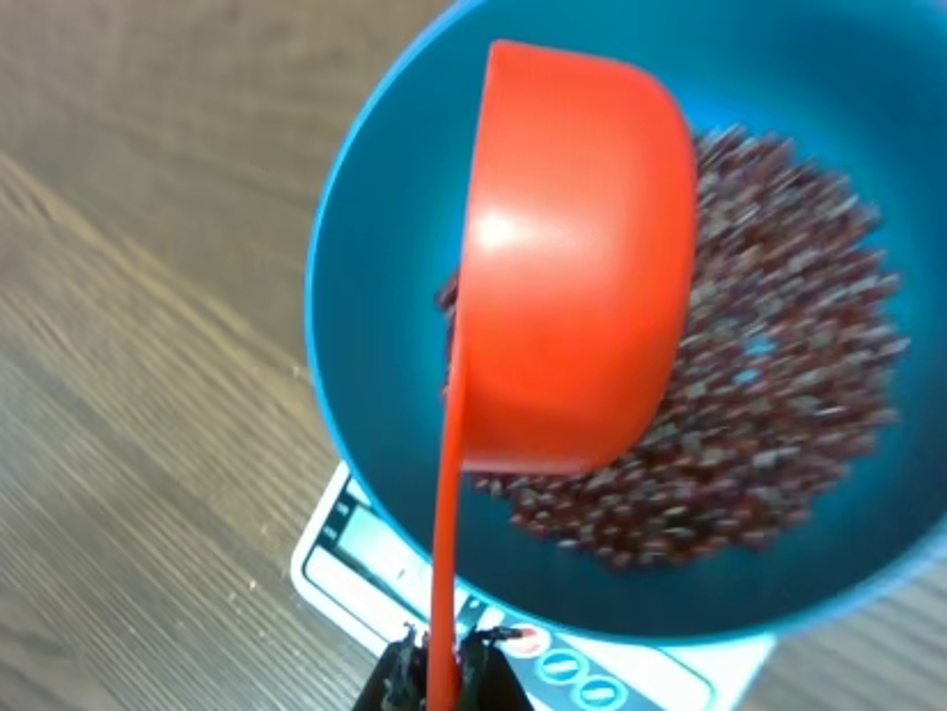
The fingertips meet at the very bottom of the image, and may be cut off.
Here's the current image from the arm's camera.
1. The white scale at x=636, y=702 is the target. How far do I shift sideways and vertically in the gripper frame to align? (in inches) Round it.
The gripper should go 2 inches right and 4 inches down.
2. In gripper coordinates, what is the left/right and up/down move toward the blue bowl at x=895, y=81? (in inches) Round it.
Aligning the claw with the blue bowl at x=895, y=81 in the gripper frame takes 4 inches right and 3 inches up.
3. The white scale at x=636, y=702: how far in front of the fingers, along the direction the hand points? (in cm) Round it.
10 centimeters along the approach axis.
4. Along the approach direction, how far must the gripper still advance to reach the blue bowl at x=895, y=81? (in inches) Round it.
The blue bowl at x=895, y=81: 5 inches.
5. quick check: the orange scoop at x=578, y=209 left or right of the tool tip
Right, no doubt.
